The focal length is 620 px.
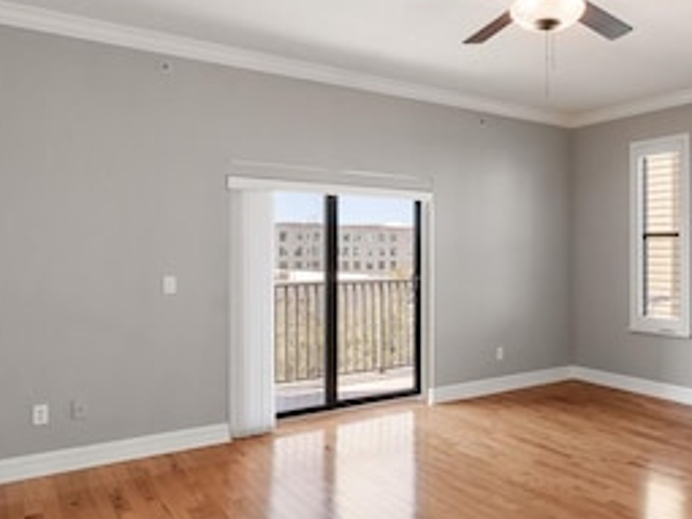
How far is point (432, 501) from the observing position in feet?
11.3

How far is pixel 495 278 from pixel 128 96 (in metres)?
3.48

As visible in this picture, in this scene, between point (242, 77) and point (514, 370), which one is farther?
point (514, 370)

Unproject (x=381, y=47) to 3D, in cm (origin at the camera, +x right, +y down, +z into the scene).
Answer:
(31, -152, 447)

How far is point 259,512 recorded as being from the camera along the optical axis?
3.45 meters

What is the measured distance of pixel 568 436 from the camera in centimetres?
445

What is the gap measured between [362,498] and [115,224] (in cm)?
238

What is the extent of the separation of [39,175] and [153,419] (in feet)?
5.64

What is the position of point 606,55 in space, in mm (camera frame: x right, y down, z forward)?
(1966, -1515, 4325)

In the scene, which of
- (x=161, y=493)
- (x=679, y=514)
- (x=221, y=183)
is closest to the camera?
(x=679, y=514)

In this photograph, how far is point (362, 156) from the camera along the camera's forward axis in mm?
5243

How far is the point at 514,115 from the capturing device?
5.97m

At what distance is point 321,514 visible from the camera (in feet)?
11.0

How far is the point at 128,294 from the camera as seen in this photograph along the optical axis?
4474 millimetres

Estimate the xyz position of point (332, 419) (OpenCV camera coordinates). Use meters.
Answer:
(-0.03, 1.30, 5.22)

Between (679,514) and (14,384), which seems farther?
(14,384)

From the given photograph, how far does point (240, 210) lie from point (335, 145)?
0.94m

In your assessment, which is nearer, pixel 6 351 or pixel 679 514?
pixel 679 514

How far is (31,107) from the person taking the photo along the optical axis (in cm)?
421

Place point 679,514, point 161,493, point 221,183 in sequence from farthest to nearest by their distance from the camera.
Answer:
point 221,183 → point 161,493 → point 679,514

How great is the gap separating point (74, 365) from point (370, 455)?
6.41 feet

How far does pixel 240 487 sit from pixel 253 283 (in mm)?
1501

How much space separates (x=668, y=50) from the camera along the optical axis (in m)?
4.11
